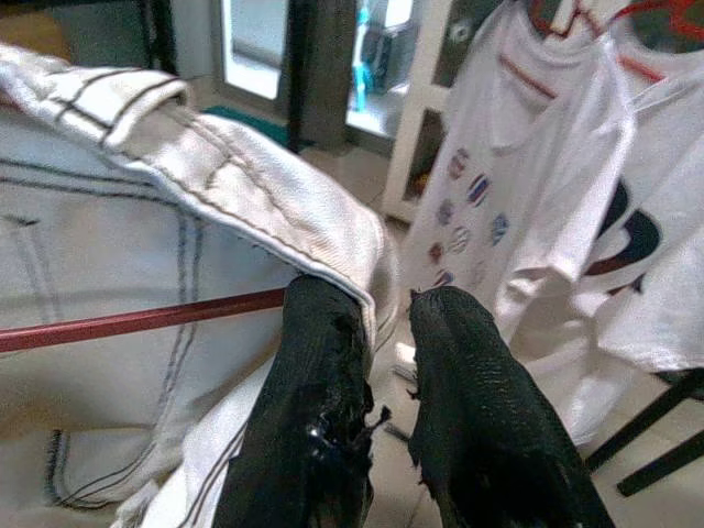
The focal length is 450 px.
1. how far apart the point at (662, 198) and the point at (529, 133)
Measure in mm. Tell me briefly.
The distance of the point at (662, 198) from the point at (529, 133) is about 153 mm.
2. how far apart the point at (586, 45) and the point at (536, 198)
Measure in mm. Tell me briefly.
The distance of the point at (586, 45) from the point at (536, 198) is about 160 mm.
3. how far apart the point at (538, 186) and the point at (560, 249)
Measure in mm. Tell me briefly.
The distance of the point at (538, 186) from the point at (560, 249) is about 91 mm.
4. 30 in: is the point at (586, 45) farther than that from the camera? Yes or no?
no
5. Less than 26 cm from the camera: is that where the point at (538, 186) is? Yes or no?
no
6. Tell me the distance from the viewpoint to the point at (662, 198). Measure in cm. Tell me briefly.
The point at (662, 198) is at a depth of 43.8 cm.
